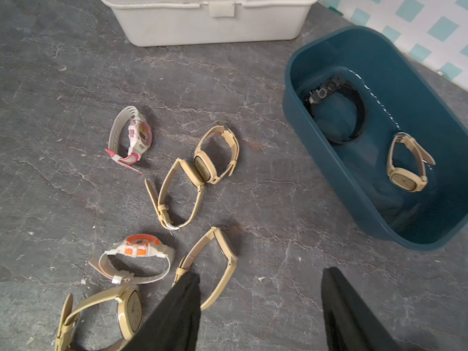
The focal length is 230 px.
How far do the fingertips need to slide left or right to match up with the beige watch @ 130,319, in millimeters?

Left by 113 millimeters.

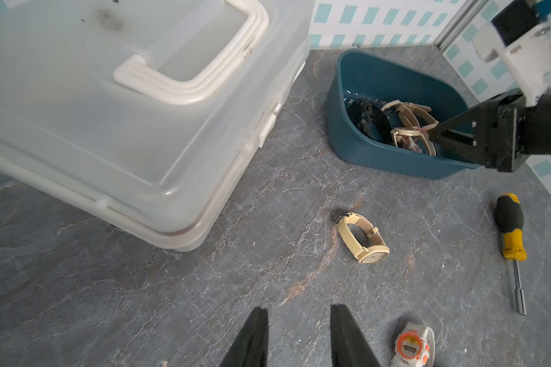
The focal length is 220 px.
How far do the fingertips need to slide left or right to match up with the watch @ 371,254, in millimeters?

Right by 84 millimeters.

